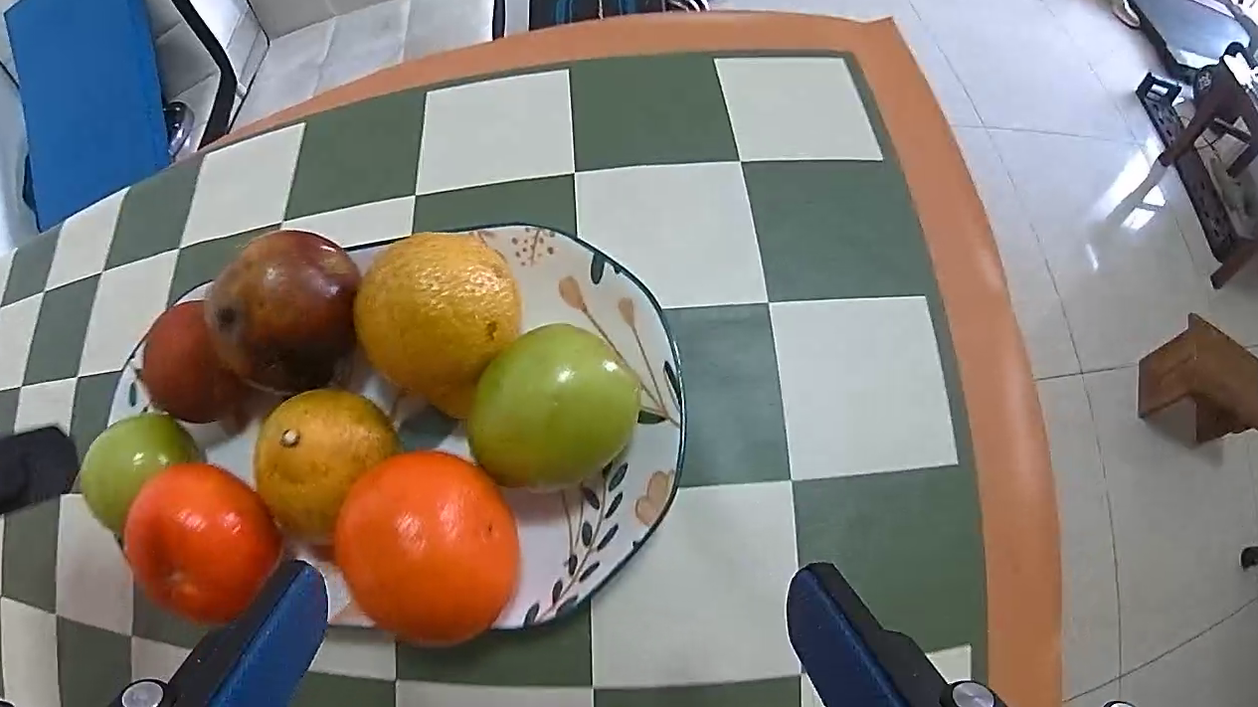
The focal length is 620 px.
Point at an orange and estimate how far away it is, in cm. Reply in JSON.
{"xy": [423, 541], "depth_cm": 17.2}
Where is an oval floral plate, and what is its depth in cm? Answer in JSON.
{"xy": [584, 532], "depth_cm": 22.0}
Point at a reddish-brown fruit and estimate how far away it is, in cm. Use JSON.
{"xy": [279, 312], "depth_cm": 20.6}
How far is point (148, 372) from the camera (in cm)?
22.8
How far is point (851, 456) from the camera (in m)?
0.22
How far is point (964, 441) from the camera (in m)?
0.21
